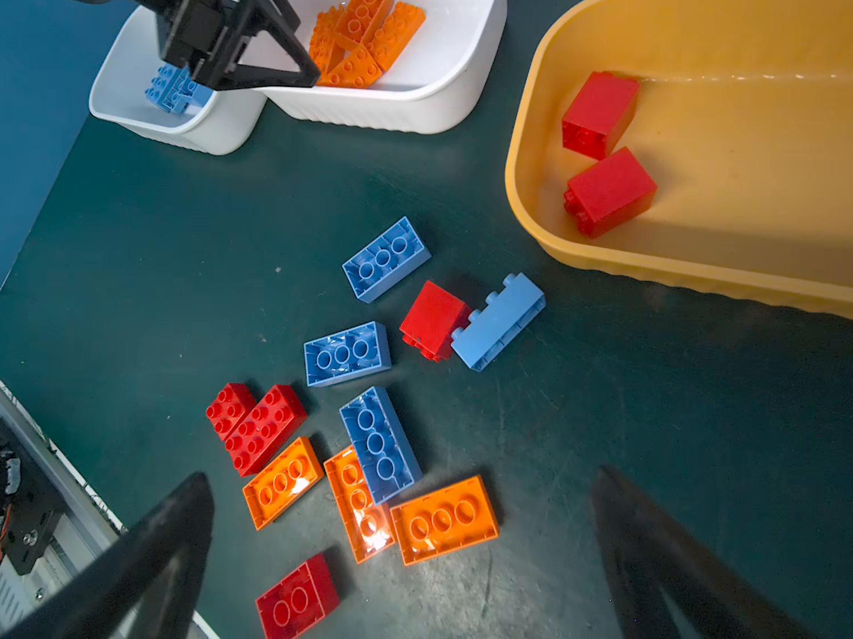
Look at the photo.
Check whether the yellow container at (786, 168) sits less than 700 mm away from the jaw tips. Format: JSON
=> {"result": true}
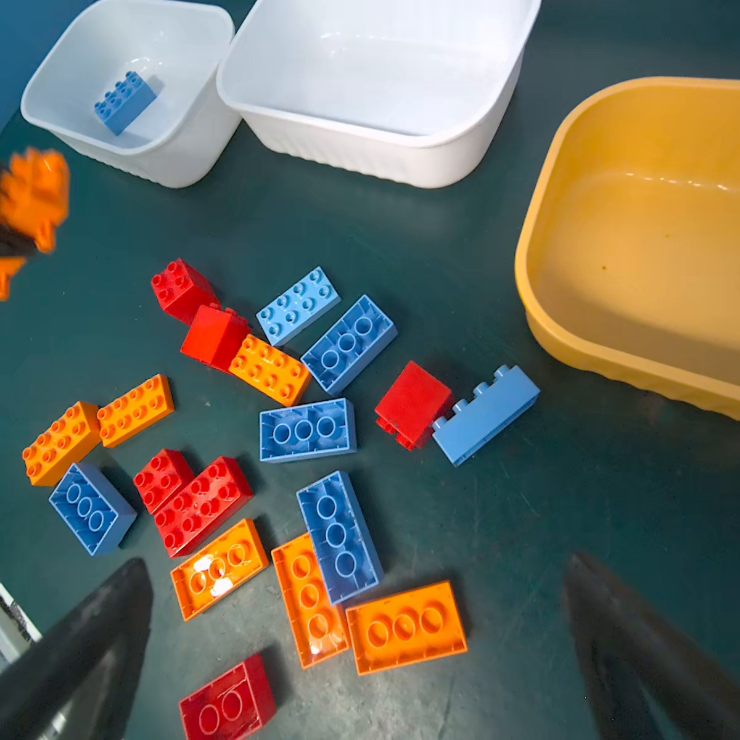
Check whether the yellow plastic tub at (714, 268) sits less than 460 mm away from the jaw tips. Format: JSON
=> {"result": true}
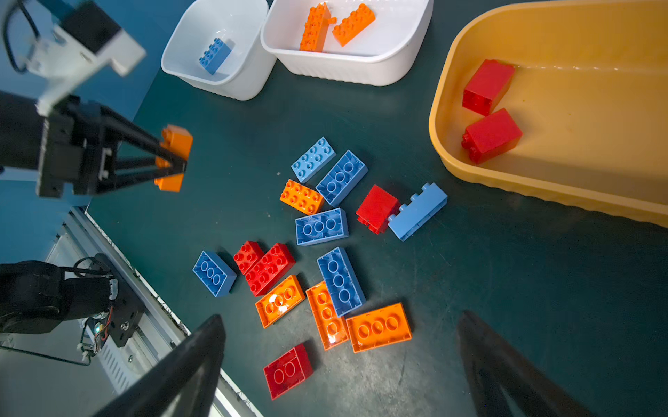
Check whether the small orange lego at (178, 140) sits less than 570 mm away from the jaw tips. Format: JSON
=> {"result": true}
